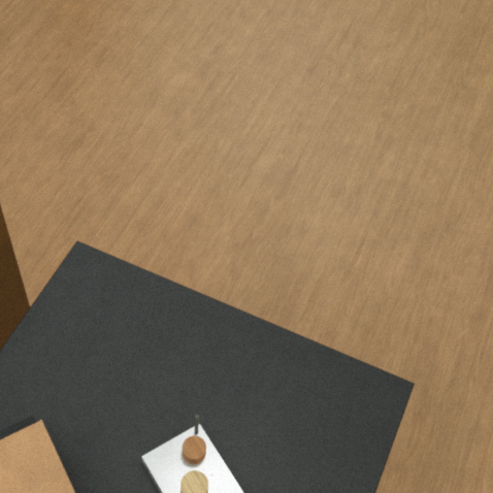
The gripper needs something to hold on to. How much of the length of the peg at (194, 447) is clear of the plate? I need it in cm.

2.0

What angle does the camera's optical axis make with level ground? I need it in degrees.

55

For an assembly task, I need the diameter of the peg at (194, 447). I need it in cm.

3.4

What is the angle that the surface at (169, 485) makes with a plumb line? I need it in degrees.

90

